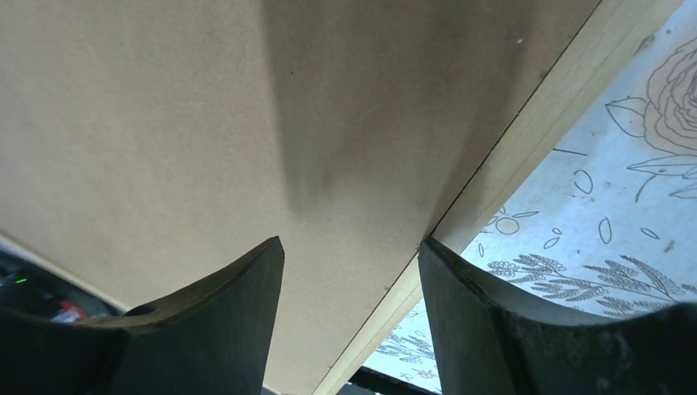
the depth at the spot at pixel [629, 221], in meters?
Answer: about 0.129 meters
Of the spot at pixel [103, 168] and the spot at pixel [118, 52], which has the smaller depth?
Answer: the spot at pixel [118, 52]
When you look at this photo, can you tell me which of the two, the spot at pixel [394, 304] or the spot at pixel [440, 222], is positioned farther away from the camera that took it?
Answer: the spot at pixel [394, 304]
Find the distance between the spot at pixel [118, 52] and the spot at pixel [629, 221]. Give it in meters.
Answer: about 0.209 meters
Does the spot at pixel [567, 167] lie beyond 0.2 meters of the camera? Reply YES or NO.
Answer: NO
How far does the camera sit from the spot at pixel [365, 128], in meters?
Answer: about 0.127 meters
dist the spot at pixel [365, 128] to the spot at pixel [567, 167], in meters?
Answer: about 0.073 meters
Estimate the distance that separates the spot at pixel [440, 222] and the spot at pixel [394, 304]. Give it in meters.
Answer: about 0.063 meters
